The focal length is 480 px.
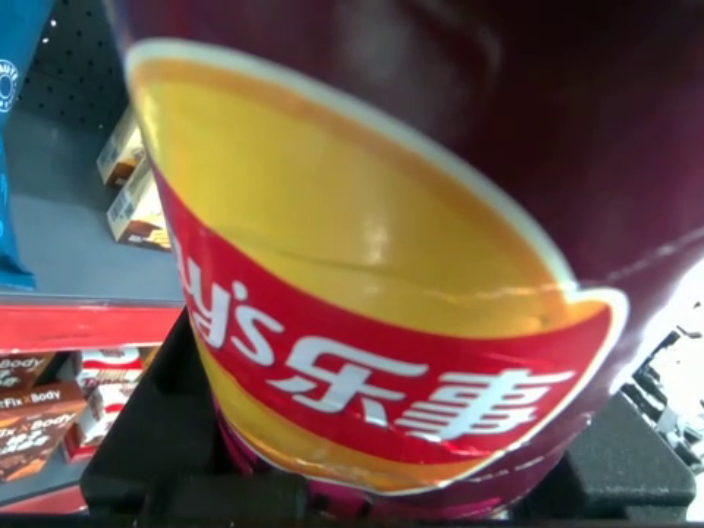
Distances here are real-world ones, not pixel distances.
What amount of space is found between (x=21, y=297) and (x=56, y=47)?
27.5 cm

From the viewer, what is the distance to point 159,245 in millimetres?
477

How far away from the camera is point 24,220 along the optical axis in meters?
0.389

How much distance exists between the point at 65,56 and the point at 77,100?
1.92 inches

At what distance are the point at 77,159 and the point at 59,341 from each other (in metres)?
0.215

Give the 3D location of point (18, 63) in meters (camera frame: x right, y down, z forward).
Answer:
(-0.220, -0.132, 0.305)

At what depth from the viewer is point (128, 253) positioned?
45.1 centimetres

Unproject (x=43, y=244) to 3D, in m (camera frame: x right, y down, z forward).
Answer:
(-0.257, -0.017, 0.388)

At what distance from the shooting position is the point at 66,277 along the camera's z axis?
0.382 m

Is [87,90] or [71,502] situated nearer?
[87,90]

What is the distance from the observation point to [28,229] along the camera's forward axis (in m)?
0.387

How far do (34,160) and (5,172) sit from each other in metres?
0.154

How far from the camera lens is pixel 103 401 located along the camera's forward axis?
0.617m

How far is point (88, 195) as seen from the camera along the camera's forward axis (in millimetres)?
464

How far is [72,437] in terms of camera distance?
2.091 ft

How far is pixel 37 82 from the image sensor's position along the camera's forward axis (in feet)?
1.561

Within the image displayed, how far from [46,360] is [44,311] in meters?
0.254

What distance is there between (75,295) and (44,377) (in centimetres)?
28.2

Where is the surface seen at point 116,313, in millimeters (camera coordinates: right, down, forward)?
(-200, 41, 399)
